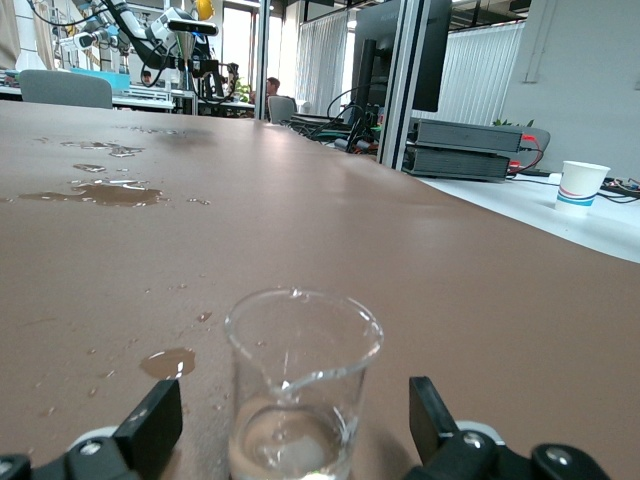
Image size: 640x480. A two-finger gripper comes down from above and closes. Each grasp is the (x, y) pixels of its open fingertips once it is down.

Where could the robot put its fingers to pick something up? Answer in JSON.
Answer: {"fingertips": [[320, 360], [358, 399]]}

